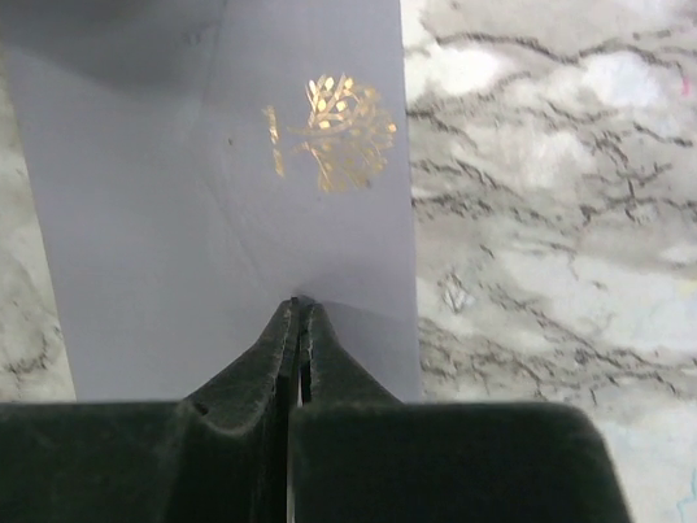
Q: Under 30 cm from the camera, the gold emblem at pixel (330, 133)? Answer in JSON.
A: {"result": true}
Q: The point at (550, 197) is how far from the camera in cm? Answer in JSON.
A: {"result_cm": 14.4}
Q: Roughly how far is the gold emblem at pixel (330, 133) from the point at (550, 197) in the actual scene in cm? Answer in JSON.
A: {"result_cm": 6.4}
